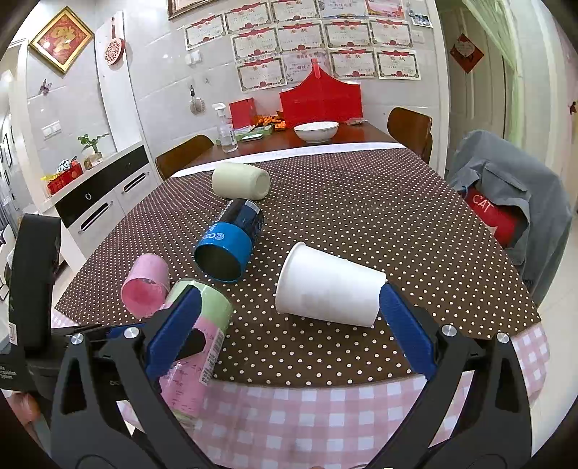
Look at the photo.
**Question:** To stack the white paper cup at (322, 285) on top of the blue-and-black cup at (223, 251), which way across the picture must the white paper cup at (322, 285) be moved, right or left?
**Answer:** left

**Question:** If I'm looking into the lens and want the blue-and-black cup at (223, 251) moved next to the white paper cup at (322, 285), do I move it to my right or left?
**Answer:** left

